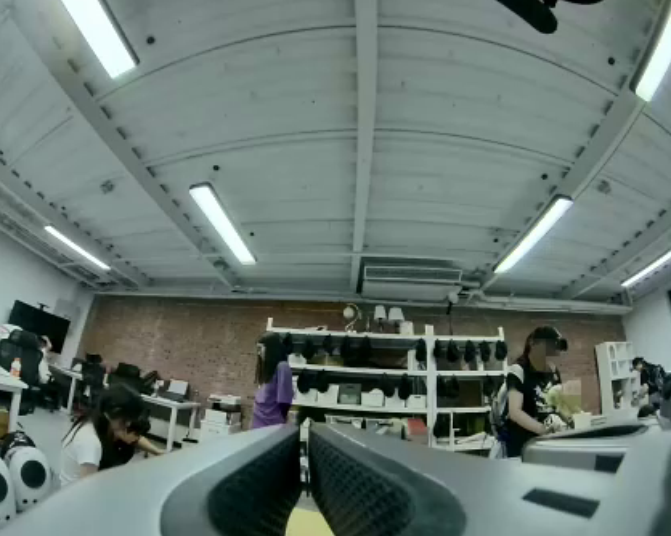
Depth of the spot at pixel column 150, row 196 from the viewer?
(a) 1.98 meters
(b) 1.28 meters
(c) 3.07 meters

a

Depth of the spot at pixel column 249, row 363 from the viewer?
(a) 3.24 meters
(b) 6.18 meters

a

Depth of the spot at pixel column 241, row 410 from the viewer?
(a) 5.11 meters
(b) 1.60 meters
(c) 2.86 meters

c

